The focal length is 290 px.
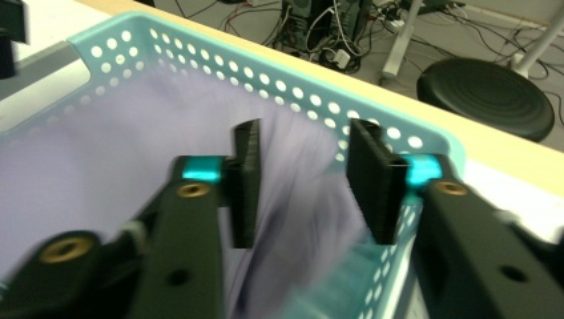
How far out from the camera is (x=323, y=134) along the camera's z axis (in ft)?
0.798

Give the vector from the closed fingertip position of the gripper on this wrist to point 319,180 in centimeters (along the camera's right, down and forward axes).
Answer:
(2.3, 1.1, 12.6)

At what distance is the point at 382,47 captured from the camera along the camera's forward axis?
158.3 centimetres

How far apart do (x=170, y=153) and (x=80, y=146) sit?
0.255 ft

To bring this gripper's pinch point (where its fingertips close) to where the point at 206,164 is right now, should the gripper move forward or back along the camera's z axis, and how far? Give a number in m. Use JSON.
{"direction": "back", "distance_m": 0.026}

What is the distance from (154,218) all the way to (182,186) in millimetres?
10

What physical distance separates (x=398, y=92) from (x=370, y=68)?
209 millimetres

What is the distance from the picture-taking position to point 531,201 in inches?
9.80

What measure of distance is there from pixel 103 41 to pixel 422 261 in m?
0.286

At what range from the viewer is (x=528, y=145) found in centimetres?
30.9

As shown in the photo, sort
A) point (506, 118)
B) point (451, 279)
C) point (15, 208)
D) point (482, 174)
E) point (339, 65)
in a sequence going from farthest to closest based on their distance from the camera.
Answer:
1. point (339, 65)
2. point (506, 118)
3. point (482, 174)
4. point (15, 208)
5. point (451, 279)

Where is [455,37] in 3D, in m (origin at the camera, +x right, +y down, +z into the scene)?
(0.996, -0.695, 1.642)

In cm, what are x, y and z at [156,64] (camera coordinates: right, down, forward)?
(-12.6, -9.5, 28.9)

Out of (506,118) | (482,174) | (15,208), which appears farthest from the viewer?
(506,118)

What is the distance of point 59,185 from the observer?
0.744 feet

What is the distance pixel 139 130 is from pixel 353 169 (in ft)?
0.704

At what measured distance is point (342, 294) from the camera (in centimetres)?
19.5

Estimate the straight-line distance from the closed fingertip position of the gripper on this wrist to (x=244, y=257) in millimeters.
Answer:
114

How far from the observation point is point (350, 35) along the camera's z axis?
1.506 metres

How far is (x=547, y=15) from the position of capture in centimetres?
125.8

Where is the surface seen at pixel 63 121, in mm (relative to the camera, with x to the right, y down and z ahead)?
(-197, -34, 259)

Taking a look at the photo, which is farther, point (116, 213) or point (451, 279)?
point (116, 213)

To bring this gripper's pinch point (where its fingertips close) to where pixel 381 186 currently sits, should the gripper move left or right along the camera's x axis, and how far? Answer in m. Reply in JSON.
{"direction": "right", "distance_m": 0.021}

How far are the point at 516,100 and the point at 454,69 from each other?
0.157 metres

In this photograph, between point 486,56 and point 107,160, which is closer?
point 107,160

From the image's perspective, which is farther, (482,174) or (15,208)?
(482,174)

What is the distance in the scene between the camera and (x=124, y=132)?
0.843 ft
